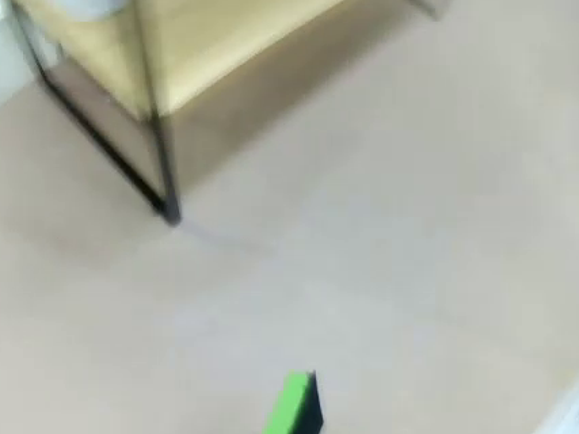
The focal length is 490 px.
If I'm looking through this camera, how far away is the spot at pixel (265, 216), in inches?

15in

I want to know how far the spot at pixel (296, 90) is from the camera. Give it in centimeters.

41cm

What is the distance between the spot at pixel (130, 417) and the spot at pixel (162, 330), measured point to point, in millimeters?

78mm

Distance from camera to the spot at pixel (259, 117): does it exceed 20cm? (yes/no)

yes

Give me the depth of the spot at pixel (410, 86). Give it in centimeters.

43cm

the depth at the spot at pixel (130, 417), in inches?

14in

